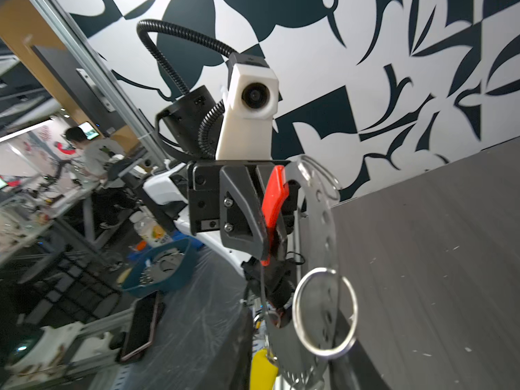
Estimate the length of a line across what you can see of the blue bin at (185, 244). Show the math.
Actual span ~ 26.0 cm
Opposite edges: (121, 284), (197, 257)
Span in the image = sqrt((197 - 121)**2 + (284 - 257)**2) = 81 px
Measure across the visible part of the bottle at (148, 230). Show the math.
Actual span ~ 14.4 cm
Opposite edges: (133, 214), (162, 244)
Span in the image = sqrt((162 - 133)**2 + (244 - 214)**2) = 42 px
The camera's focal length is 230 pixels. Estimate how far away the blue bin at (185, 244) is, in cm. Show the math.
Distance from the camera = focal length * actual span / span in the image = 230 * 26.0 / 81 = 73.8 cm
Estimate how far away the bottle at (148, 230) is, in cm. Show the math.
Distance from the camera = focal length * actual span / span in the image = 230 * 14.4 / 42 = 78.9 cm
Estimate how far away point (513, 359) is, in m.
0.319
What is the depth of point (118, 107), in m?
0.611
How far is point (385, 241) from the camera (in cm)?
54.5
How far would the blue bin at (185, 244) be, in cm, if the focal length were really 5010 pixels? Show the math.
Distance from the camera = focal length * actual span / span in the image = 5010 * 26.0 / 81 = 1608.1 cm
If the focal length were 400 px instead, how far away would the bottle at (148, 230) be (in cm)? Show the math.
Distance from the camera = focal length * actual span / span in the image = 400 * 14.4 / 42 = 137.1 cm
